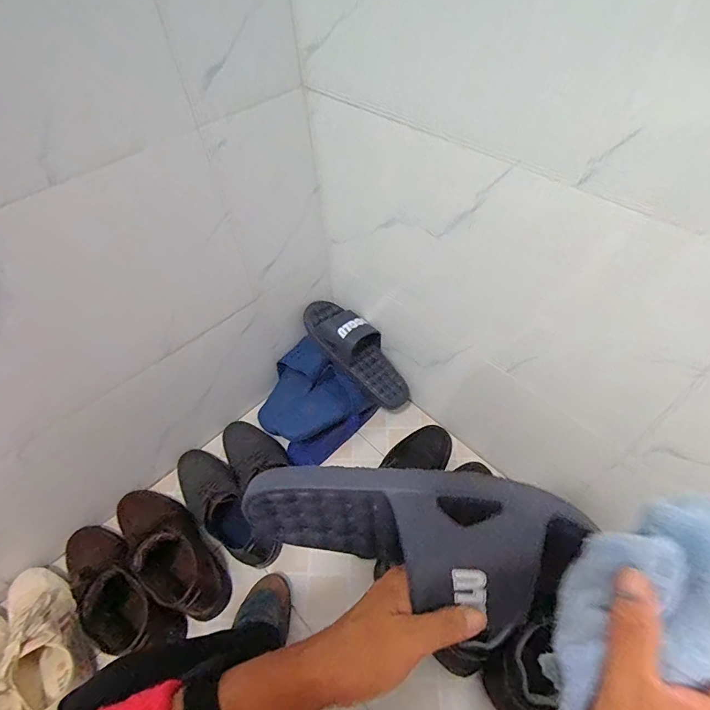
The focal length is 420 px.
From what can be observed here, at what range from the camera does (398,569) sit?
0.28 metres

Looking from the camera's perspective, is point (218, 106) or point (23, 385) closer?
point (218, 106)

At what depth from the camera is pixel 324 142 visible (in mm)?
676

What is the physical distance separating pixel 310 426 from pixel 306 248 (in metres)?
0.34

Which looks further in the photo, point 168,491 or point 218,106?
point 168,491

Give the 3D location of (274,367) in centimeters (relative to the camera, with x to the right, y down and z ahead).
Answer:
(-17.5, 2.6, 91.4)

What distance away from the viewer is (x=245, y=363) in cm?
85.4

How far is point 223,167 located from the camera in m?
0.61

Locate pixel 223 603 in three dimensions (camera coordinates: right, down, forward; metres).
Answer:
(-0.235, 0.443, 0.752)

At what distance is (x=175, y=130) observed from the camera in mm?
521

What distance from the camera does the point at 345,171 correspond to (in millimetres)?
727

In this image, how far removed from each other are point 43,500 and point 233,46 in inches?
30.25

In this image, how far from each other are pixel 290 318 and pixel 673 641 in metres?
0.75

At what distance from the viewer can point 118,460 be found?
787mm

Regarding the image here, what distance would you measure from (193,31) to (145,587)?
2.605 feet

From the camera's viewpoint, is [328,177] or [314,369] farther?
[314,369]

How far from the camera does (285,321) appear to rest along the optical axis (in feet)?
2.83

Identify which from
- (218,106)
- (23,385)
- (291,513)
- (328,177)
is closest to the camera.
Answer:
(291,513)

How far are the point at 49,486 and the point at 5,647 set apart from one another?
9.41 inches

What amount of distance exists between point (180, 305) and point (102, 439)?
27.9 centimetres

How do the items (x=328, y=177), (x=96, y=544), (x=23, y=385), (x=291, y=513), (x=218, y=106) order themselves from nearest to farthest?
(x=291, y=513) → (x=218, y=106) → (x=23, y=385) → (x=328, y=177) → (x=96, y=544)

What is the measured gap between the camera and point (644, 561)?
0.23 m

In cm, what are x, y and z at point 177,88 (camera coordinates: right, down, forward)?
(-20.8, -31.0, 49.3)
